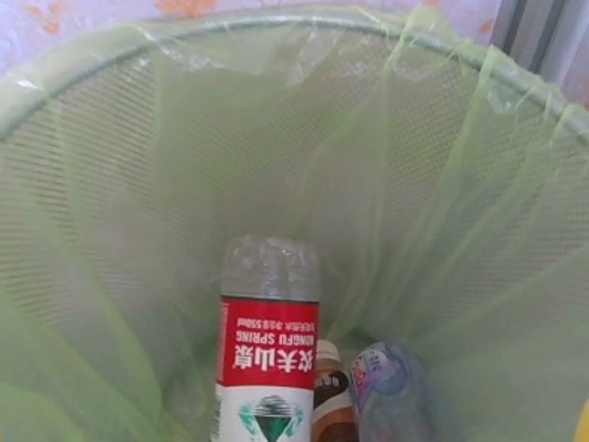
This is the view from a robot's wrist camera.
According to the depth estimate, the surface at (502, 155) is 27 centimetres from the camera.
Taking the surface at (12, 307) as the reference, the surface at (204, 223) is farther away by 13 centimetres.
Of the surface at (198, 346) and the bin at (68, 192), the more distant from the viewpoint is the surface at (198, 346).
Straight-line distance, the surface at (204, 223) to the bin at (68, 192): 10 centimetres.
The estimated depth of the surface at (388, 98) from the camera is 29 centimetres.
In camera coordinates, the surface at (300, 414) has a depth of 34 centimetres.
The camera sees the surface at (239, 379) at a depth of 34 centimetres.
